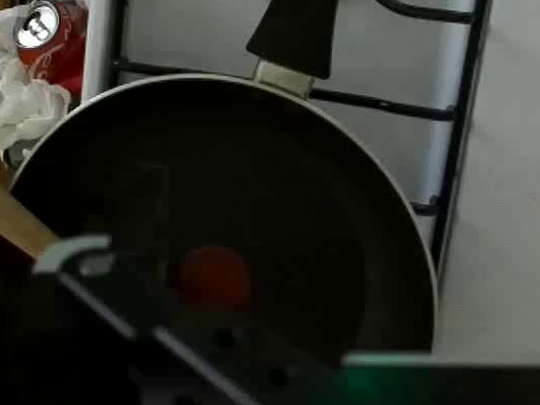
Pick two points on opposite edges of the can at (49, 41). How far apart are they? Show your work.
Physical size ~ 8.0 cm
Edges: (45, 80), (54, 0)
Apparent size = sqrt((54 - 45)**2 + (80 - 0)**2) = 81 px
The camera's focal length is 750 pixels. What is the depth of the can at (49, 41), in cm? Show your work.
Depth = focal length * physical size / apparent size = 750 * 8.0 / 81 = 74.1 cm
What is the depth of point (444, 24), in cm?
46.8
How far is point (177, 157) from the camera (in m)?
0.463
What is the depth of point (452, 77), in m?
0.468
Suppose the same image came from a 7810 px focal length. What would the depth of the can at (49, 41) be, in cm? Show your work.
Depth = focal length * physical size / apparent size = 7810 * 8.0 / 81 = 771.4 cm
